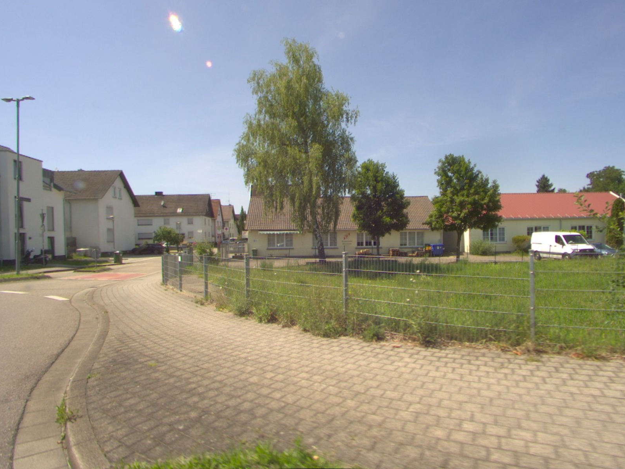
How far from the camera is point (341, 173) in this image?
71.8 feet

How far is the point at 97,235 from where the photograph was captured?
46617mm

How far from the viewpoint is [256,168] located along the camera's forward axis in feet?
71.6

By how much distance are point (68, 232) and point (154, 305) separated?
4560cm

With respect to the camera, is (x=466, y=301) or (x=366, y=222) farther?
(x=366, y=222)

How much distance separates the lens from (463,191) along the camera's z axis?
2905 centimetres

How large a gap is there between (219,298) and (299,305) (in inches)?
117

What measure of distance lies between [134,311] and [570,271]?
22.8 meters

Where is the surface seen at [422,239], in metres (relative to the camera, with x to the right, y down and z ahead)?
(11.67, 0.50, 40.62)

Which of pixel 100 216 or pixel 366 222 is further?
pixel 100 216

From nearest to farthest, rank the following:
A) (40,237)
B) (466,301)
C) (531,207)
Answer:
(466,301)
(40,237)
(531,207)

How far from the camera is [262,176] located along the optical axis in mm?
21759

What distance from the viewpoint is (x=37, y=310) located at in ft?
28.3

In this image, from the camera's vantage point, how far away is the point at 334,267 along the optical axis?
22.1m

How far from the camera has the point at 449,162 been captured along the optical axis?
29.6 meters

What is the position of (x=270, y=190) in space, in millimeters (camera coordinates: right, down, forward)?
(-2501, -2509, 23073)

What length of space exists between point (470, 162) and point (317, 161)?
47.1 ft

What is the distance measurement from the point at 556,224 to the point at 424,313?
39.6 metres

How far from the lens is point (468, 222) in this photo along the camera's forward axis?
27.8m

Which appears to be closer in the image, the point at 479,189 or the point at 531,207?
the point at 479,189

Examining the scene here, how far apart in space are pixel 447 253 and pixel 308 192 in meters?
25.9

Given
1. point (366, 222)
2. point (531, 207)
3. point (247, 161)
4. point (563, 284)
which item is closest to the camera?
point (563, 284)

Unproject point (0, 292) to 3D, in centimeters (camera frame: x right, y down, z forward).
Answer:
(-989, 176, 1228)
